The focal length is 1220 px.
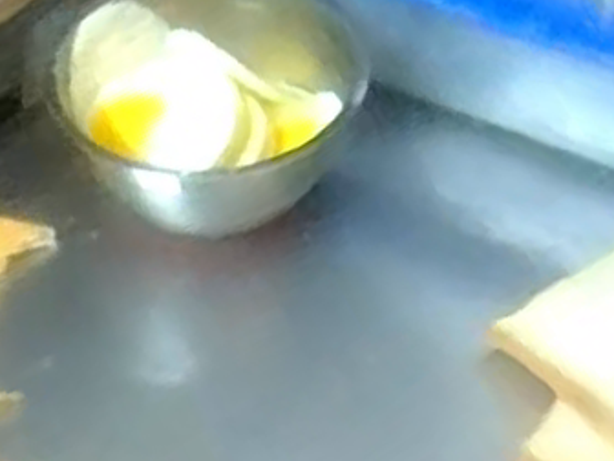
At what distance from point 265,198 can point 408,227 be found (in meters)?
0.092

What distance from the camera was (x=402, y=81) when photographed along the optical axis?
29.50 inches

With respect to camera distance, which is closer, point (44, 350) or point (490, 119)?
point (44, 350)

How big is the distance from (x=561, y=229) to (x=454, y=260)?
69 mm

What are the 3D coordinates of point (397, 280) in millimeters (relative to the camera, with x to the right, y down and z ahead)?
(51, 28, 708)

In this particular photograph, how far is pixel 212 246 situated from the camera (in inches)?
27.24

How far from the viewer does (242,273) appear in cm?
69.5

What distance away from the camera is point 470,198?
729mm

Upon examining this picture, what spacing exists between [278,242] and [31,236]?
14.1 cm

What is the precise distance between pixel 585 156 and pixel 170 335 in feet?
0.884

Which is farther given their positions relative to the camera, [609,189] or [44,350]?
[609,189]

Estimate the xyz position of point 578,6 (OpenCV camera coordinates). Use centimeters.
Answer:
(14.0, -11.6, 63.7)

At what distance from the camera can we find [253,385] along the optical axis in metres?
0.687

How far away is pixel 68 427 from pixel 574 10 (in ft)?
1.132

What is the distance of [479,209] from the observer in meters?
0.727

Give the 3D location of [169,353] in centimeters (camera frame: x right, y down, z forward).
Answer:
(-7.6, 6.7, 67.7)

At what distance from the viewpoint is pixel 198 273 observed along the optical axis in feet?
2.252

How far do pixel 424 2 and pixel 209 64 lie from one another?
129mm

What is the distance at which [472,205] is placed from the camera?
0.726 meters

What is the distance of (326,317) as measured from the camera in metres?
0.700
